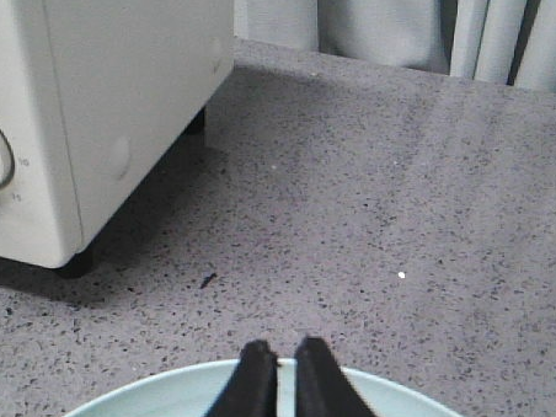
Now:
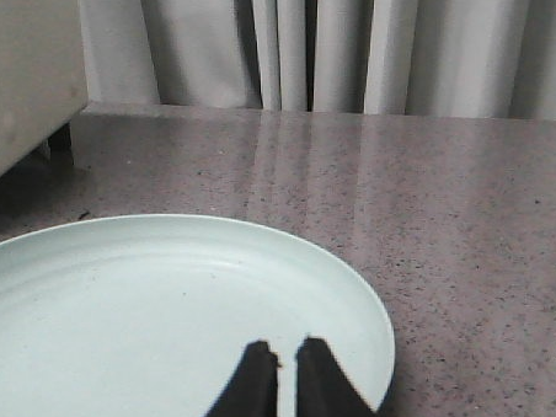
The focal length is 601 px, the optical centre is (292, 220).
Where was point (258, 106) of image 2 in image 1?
[444, 68]
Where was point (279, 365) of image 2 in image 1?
on the gripper
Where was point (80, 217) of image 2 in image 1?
[203, 283]
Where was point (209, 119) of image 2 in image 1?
[380, 91]
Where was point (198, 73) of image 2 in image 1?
[372, 12]
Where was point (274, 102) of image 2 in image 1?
[467, 67]
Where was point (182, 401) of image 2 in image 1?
out of view
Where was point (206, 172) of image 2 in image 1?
[373, 203]
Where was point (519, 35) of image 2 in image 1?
out of view
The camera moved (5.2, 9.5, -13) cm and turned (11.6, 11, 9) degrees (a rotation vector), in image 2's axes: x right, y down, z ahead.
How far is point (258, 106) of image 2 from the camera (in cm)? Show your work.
In image 1: (444, 68)
Lens distortion: small
Without the rotation = (444, 68) rotated by (-11.6, -11, -9) degrees = (308, 183)
Shift in y = 183 - 106 = 77 px
Pixels from centre = 183 - 220 = -37 px
Depth = (focal length * move down - pixels from centre * move ahead) / shift = (601 * 9.5 - (-37) * (-13)) / 77 = (5709.5 - 481) / 77 = 5228.5 / 77 = 67.9 cm
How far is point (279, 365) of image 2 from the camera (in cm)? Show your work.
In image 1: it moves with the camera, so can't triangulate
Depth: about 9.9 cm
